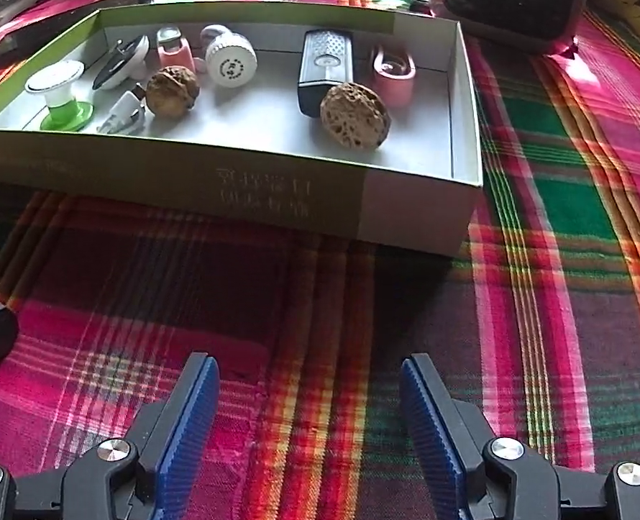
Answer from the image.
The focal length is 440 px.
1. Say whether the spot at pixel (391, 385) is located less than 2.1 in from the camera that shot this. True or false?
False
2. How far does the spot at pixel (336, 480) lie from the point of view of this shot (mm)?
112 mm
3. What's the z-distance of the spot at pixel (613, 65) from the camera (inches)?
11.6 in
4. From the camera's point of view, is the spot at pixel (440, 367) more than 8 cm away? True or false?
True
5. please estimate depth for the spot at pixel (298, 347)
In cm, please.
13.7 cm
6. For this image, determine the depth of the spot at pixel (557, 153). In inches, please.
8.0 in
